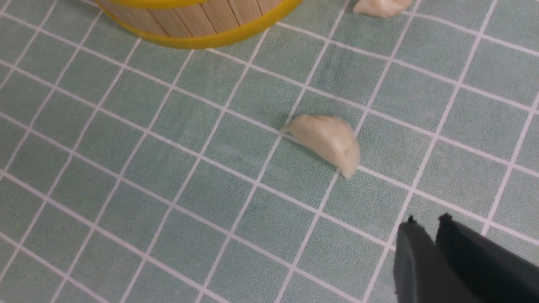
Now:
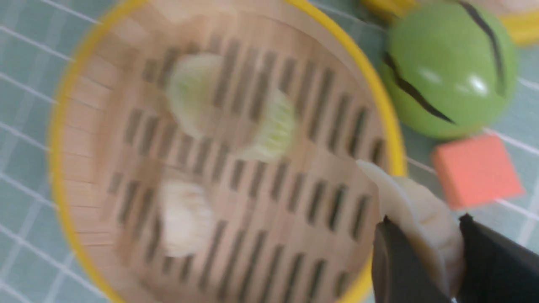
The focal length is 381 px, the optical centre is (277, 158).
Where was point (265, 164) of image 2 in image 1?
out of view
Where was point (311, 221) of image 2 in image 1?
out of view
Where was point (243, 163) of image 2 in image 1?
out of view
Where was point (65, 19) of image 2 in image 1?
out of view
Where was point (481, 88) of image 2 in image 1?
out of view
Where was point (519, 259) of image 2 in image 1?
on the gripper
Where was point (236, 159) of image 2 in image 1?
out of view
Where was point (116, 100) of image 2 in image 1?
out of view
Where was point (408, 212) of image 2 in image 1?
moved
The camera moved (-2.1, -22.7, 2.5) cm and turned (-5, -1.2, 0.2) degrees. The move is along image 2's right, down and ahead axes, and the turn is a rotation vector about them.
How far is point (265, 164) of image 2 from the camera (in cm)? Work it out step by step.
Match in image 1: out of view, so can't triangulate
Depth by eye ≈ 24.8 cm
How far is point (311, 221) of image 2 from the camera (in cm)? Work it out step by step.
Match in image 1: out of view, so can't triangulate
Depth by eye ≈ 24.4 cm
